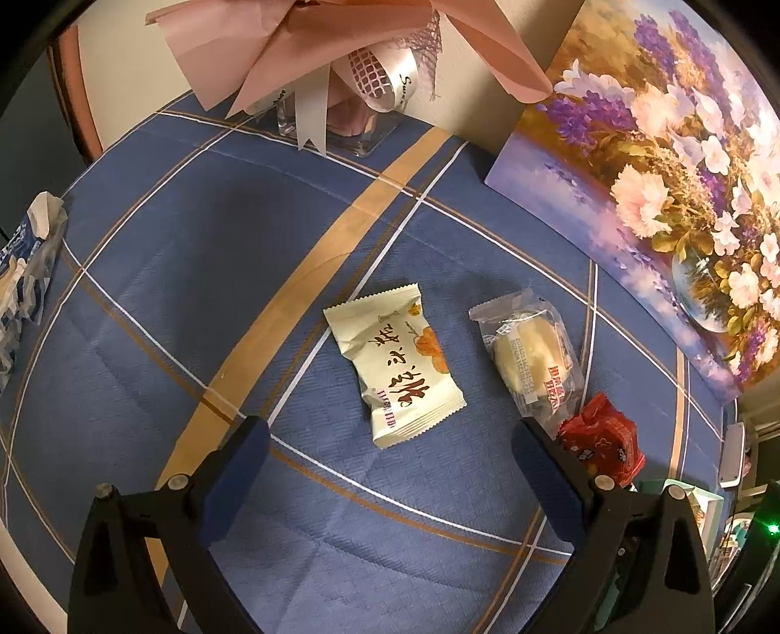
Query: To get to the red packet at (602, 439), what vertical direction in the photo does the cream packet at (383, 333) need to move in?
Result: down
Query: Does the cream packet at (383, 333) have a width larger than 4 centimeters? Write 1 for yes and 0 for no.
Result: 1
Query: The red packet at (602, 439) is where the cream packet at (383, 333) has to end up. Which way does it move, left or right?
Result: right
